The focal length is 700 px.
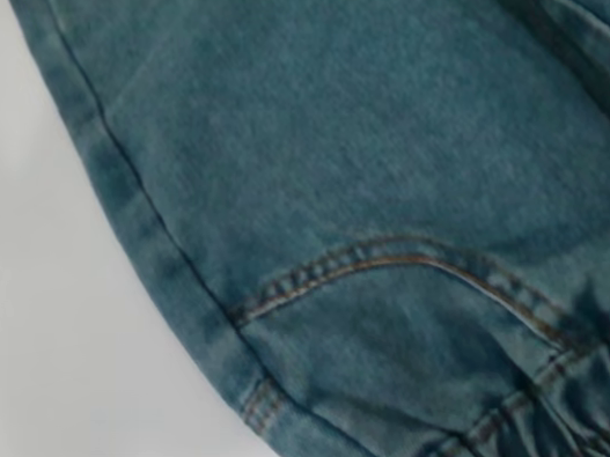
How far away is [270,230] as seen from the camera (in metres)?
0.26

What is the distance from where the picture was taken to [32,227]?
295 mm

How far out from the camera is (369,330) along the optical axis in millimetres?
232

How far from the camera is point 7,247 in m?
0.30

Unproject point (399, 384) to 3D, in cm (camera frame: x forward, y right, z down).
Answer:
(22.3, 3.0, 5.0)

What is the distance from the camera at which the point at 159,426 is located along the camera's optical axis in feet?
0.81

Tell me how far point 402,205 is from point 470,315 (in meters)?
0.04

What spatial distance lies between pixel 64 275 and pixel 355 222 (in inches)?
4.78

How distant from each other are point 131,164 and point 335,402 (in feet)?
0.43

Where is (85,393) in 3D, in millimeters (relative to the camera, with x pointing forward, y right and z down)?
(261, -81, 61)

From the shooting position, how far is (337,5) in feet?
0.90

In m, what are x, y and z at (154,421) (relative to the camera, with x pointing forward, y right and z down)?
(0.249, -0.053, 0.068)

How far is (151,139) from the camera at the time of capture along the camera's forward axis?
11.26 inches

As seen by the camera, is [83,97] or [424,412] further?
[83,97]

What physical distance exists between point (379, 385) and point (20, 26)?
242mm

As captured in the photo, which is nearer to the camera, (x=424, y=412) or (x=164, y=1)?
(x=424, y=412)

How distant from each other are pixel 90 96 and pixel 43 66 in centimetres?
3.4

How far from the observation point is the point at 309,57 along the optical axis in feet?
0.89

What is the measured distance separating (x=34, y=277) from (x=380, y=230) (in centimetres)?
14.4

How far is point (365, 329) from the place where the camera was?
0.23 meters
